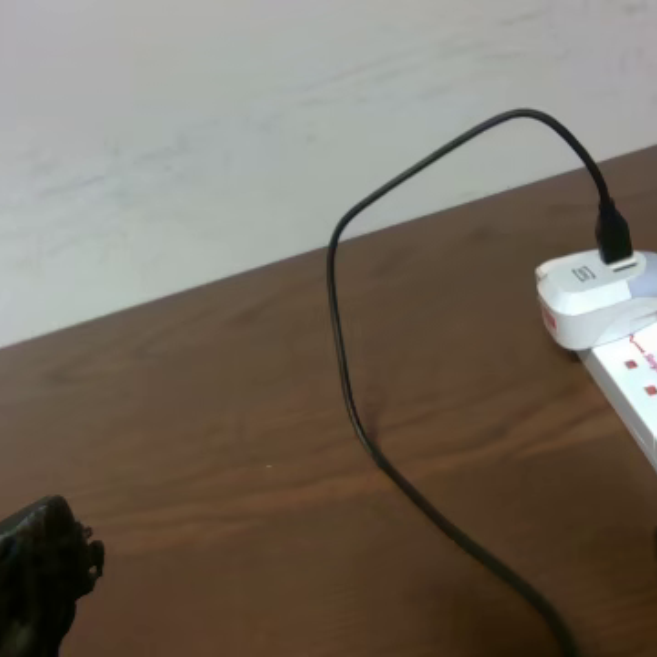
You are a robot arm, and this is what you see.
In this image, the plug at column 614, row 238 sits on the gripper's right.
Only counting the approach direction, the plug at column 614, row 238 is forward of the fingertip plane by 0.243 m.
